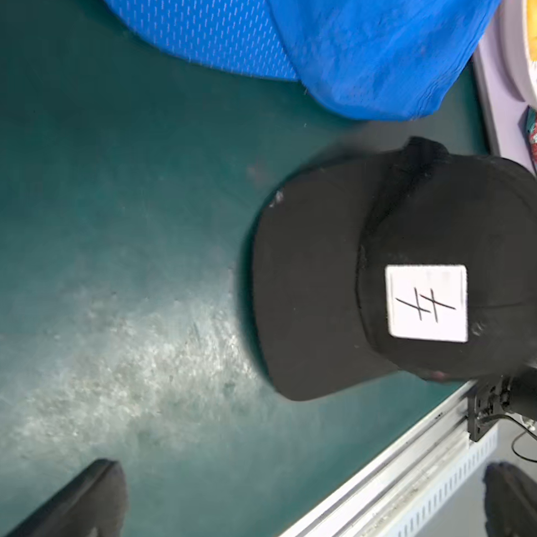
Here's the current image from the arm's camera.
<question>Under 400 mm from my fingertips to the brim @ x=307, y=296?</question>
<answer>Yes.</answer>
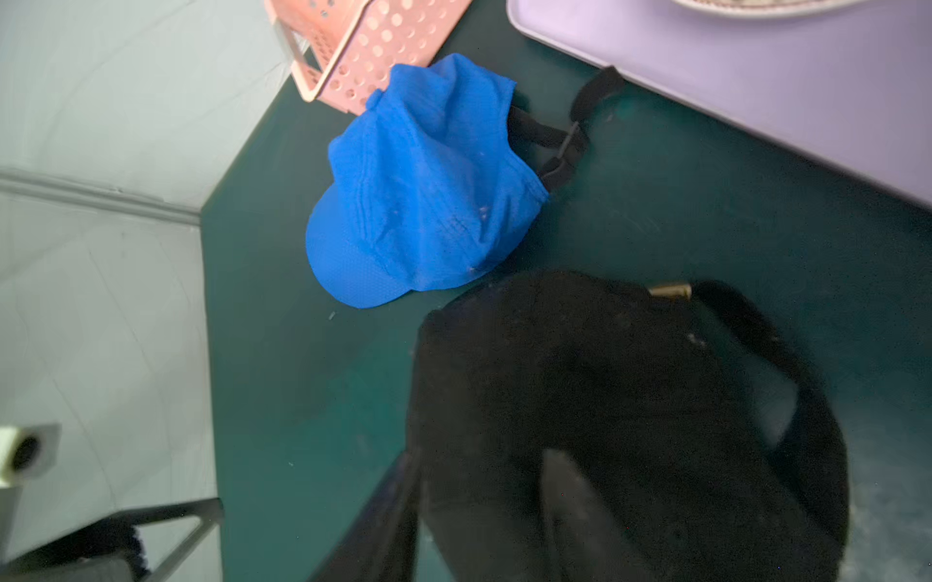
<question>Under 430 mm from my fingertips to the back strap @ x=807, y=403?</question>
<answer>Yes.</answer>
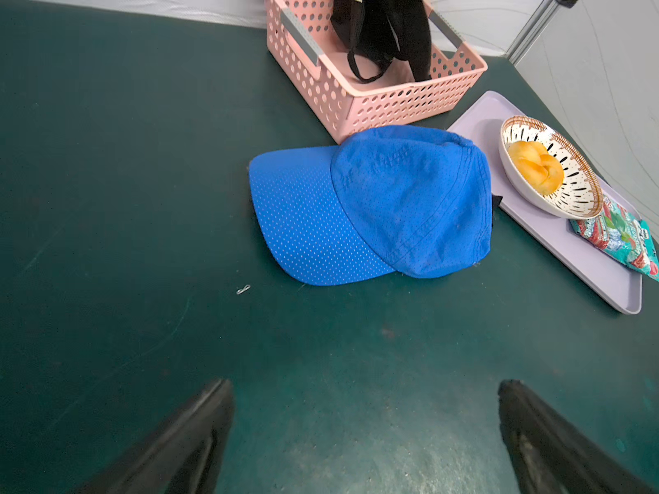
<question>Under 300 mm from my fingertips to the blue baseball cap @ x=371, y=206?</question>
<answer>Yes.</answer>
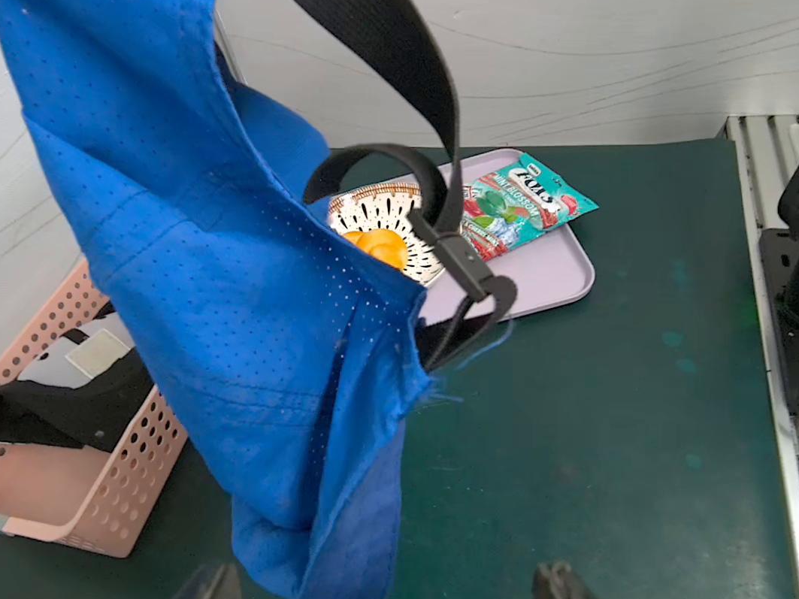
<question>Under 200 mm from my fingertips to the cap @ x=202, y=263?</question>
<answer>Yes.</answer>
